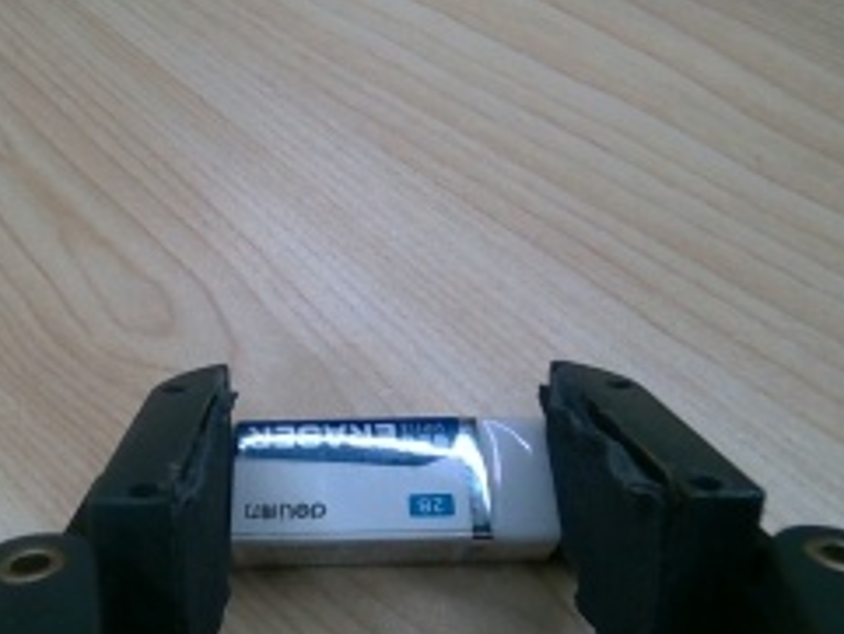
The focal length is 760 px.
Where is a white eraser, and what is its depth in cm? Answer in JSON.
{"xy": [376, 492], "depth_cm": 8.4}
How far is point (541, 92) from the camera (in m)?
0.157
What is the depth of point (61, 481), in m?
0.112
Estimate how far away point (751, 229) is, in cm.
13.7
